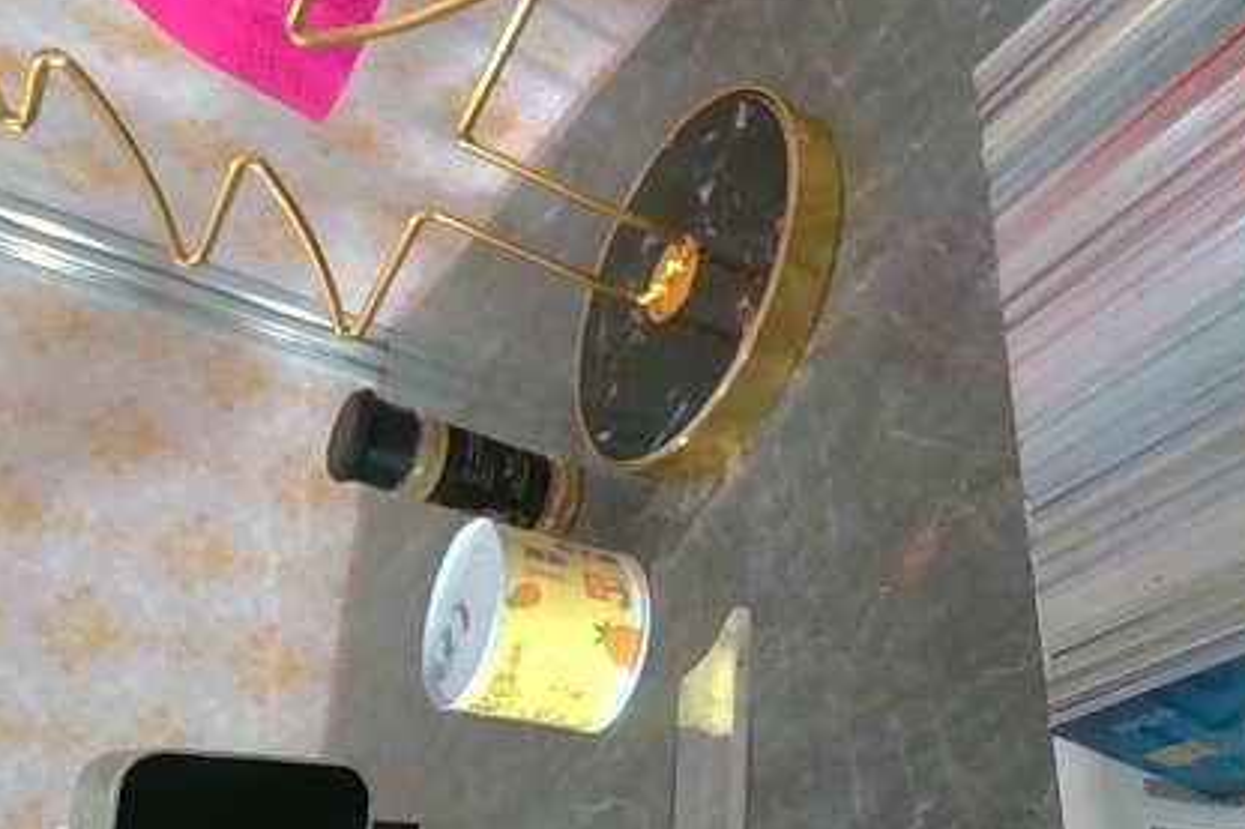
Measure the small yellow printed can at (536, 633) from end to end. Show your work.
Real span ≈ 7.0 cm
Endpoints: (515, 720), (560, 540)
Apparent span = √((560 − 515)² + (720 − 540)²) = 186 px
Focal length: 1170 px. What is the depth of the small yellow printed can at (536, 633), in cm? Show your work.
Distance = focal length × real span ÷ apparent span = 1170 × 7.0 ÷ 186 = 44.0 cm
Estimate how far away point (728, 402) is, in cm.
41.0
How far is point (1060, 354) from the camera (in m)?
0.228
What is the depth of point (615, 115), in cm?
60.1
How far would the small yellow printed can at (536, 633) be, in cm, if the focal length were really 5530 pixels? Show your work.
Distance = focal length × real span ÷ apparent span = 5530 × 7.0 ÷ 186 = 208.1 cm
